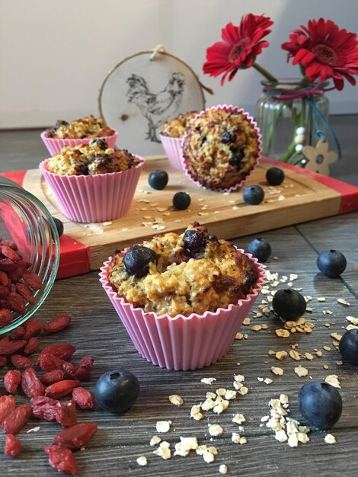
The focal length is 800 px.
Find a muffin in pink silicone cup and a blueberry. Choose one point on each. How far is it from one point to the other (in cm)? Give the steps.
Muffin in pink silicone cup: pixel (182, 296), depth: about 34.4 cm
Blueberry: pixel (320, 404), depth: about 32.3 cm
Gap in the image plane: about 7.0 cm
Depth gap = 34.4 - 32.3 = 2.1 cm
Distance = sqrt(gap in the image plane^2 + depth gap^2) = sqrt(7.0^2 + 2.1^2) = 7.3 cm
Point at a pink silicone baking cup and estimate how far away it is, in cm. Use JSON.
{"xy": [182, 330], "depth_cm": 34.4}
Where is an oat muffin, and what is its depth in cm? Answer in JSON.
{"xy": [183, 273], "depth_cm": 35.0}
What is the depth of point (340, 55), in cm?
57.8
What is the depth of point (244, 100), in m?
0.917
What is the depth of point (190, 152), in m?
0.553
